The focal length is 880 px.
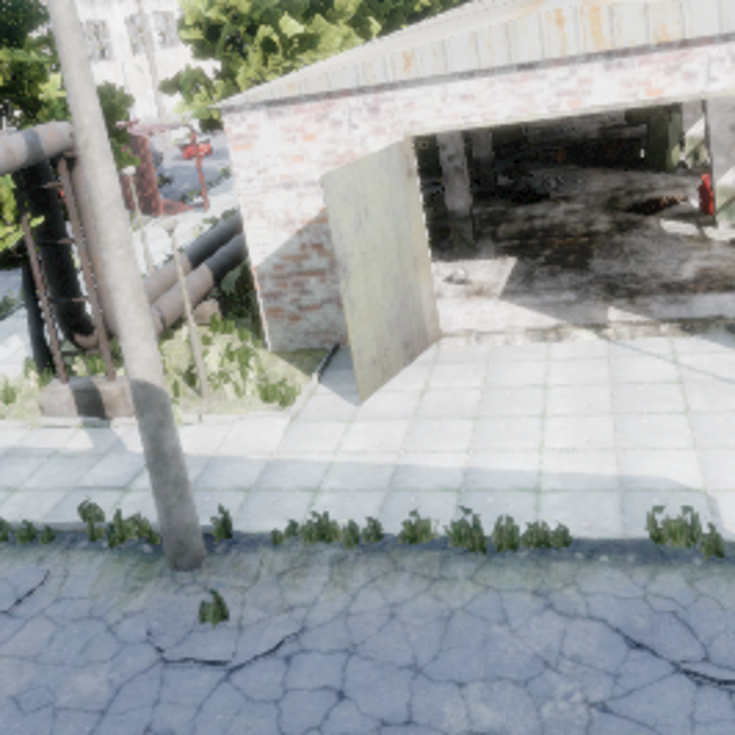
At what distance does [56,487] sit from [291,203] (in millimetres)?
6450

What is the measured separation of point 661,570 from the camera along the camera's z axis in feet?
34.1

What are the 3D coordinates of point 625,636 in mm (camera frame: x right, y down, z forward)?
(2494, 2513, 9573)

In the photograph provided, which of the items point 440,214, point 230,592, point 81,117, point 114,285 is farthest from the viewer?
point 440,214

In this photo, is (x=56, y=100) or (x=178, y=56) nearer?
(x=56, y=100)

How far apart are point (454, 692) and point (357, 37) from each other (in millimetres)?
30343

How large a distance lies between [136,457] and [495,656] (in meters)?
7.12

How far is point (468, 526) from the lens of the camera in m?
11.1

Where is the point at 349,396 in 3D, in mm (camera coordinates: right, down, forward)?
(-340, 383, 15472)

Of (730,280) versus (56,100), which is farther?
(730,280)

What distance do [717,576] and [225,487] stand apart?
6546mm

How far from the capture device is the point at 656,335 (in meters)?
15.8

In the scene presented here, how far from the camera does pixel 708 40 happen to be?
13.7 metres

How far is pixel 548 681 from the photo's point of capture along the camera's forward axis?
9.22m

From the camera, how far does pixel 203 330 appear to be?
64.5 feet

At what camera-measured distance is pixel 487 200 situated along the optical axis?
2595 centimetres

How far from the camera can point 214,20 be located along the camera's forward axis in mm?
27452

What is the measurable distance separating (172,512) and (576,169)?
2041cm

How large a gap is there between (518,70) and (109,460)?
9.36 meters

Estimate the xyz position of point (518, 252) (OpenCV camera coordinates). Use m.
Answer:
(3.51, -2.81, 20.93)

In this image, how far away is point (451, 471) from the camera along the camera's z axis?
42.1 feet

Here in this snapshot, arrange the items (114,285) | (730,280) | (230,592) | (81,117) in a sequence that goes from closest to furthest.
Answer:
(81,117), (114,285), (230,592), (730,280)

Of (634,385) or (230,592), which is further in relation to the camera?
(634,385)
